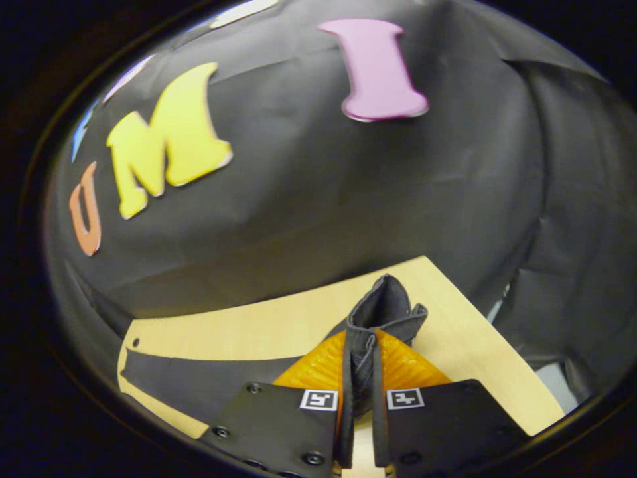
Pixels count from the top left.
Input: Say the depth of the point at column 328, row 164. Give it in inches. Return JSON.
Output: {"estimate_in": 13.6}
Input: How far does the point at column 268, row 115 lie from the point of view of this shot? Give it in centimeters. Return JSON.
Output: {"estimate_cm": 31.3}
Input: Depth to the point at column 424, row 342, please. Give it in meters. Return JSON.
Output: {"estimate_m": 0.272}
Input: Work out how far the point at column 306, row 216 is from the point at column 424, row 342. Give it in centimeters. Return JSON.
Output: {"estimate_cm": 31.6}
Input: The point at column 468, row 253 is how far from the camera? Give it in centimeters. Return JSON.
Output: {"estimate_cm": 45.2}
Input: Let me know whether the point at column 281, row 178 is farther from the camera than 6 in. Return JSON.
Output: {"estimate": true}
